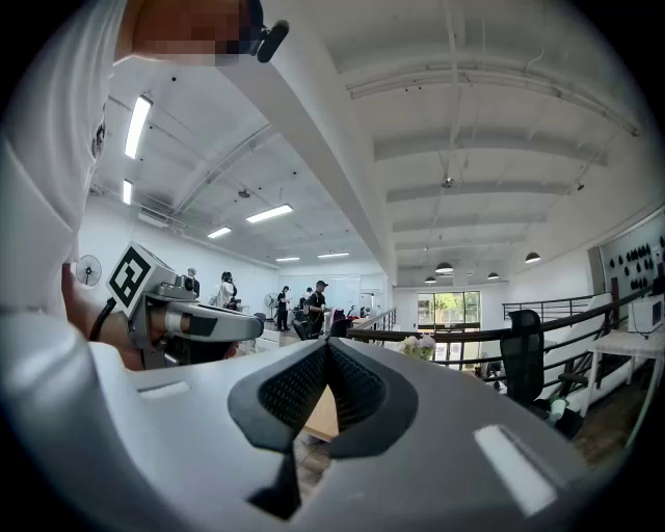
Relative to the camera, is point <393, 150> farther off than point <227, 183>?
Answer:
no
So is point <409, 128> further from the camera than 4 m, would you say?
Answer:
no
Depth reading at point <189, 263>, in metres? Reply in plain English.
Answer:
I'd estimate 4.32 m.
Are the camera and point <474, 237> separated by more than 9 m?
Answer:
no
Depth reading at point <429, 248>, in metres? Reply in plain English.
Answer:
Its depth is about 5.61 m.
Is the gap between the camera and point <207, 246> smaller than 8 m?
Answer:
yes
What is the direct line distance between point <189, 263> and point <227, 183>, in metres? Reply in plain English.
Answer:
Estimated: 3.31 m.
